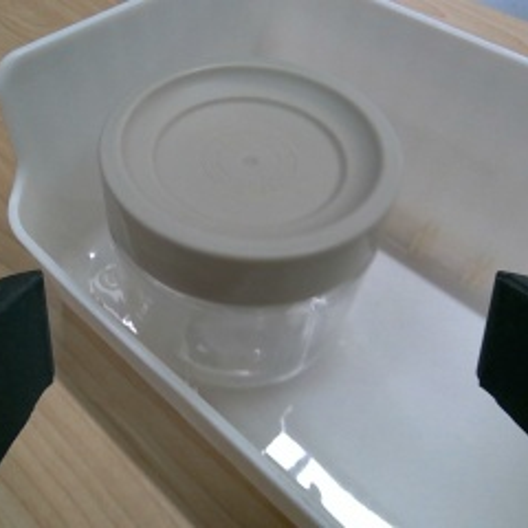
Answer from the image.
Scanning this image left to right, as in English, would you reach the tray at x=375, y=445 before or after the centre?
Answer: after
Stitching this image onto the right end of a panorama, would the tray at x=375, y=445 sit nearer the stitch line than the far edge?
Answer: no
